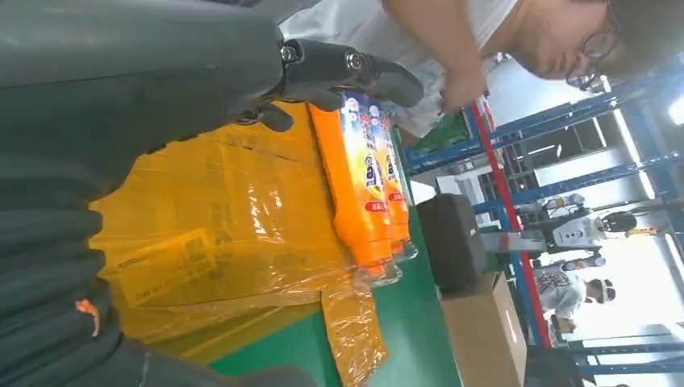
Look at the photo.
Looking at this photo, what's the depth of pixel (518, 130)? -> Around 2.369 metres
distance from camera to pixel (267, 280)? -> Around 0.332 metres
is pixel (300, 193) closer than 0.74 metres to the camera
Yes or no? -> Yes
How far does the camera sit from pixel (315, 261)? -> Around 0.413 metres
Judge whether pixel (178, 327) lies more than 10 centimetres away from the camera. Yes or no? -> Yes
